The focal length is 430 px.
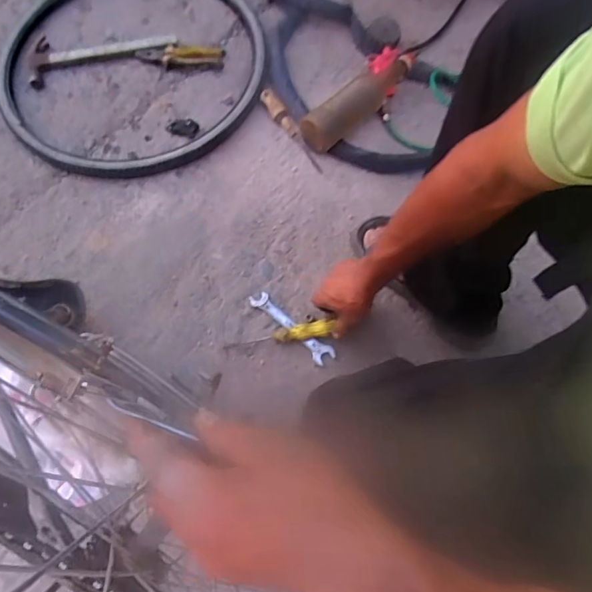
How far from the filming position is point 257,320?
29.80 inches

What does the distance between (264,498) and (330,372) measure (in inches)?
20.96

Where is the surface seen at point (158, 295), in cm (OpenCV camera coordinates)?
(-25.3, -0.2, 75.7)

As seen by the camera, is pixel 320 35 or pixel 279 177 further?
pixel 320 35

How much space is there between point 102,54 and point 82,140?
0.23 m

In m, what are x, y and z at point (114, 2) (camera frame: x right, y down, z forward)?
(-0.447, -0.713, 1.003)

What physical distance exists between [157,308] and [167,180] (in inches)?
10.49

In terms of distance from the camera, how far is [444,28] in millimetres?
1007

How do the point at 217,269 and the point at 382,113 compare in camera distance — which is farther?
the point at 382,113

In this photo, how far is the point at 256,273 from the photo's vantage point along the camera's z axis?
2.602 feet

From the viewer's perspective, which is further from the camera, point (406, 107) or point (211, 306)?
point (406, 107)

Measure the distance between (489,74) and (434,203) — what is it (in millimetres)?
145

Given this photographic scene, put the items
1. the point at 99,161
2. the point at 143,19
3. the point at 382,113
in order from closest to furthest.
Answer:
the point at 99,161 < the point at 382,113 < the point at 143,19

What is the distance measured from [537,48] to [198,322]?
0.58 meters

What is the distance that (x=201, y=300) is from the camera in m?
0.76

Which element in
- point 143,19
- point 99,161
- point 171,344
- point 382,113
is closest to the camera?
point 171,344

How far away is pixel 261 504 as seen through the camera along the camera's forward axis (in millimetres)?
209

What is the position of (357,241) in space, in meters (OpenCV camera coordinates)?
(0.107, -0.102, 0.816)

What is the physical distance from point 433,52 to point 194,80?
52.8cm

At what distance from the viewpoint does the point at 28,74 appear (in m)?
0.91

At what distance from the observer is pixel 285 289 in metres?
0.79

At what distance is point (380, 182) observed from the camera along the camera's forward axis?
2.846ft

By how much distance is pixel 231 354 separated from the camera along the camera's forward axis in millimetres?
725
